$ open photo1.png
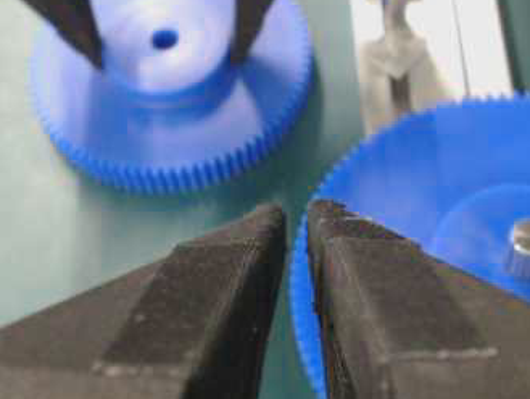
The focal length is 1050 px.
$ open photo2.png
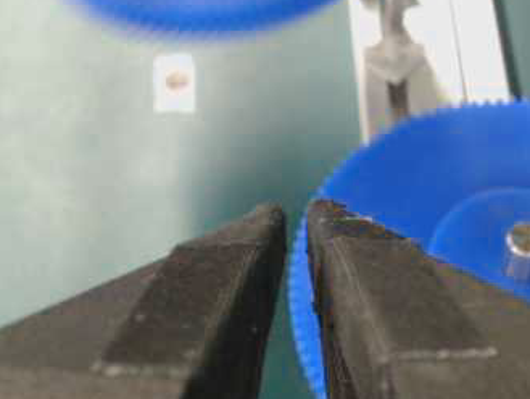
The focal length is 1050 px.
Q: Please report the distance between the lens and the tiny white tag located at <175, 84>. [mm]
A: 472mm
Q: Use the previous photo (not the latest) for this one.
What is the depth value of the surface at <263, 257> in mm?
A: 136mm
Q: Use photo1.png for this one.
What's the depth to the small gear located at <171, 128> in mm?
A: 431mm
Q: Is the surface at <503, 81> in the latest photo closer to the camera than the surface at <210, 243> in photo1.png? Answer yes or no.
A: no
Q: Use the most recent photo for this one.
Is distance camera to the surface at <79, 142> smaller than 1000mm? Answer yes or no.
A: yes
